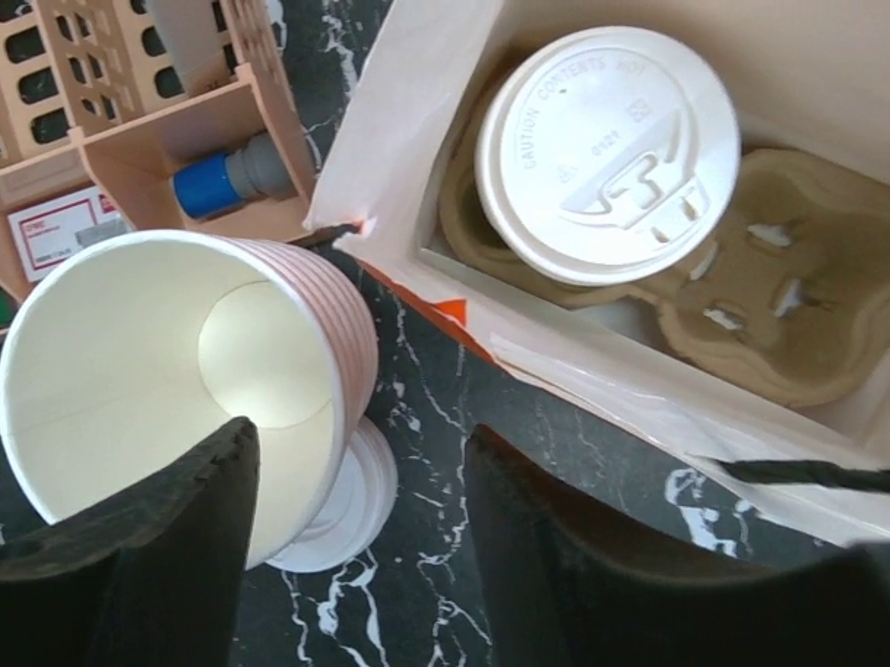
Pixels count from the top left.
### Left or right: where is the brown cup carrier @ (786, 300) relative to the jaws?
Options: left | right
right

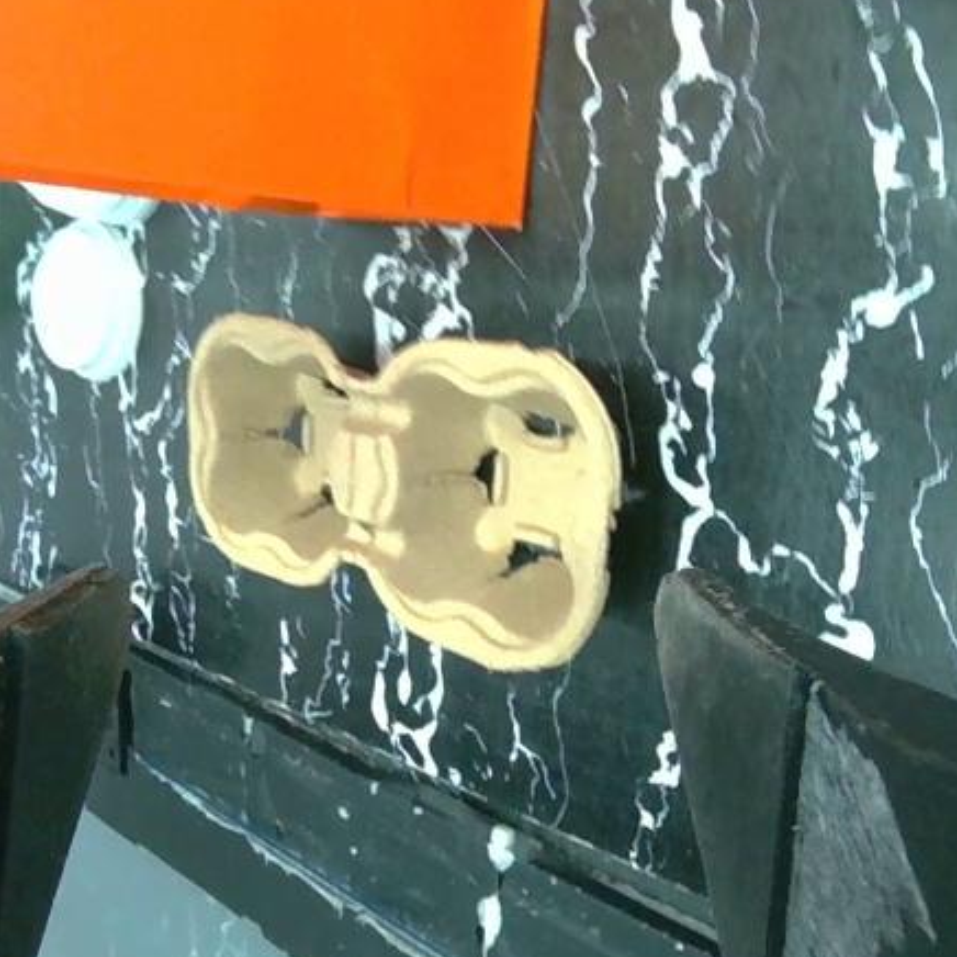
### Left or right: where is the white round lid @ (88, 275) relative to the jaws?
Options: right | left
left

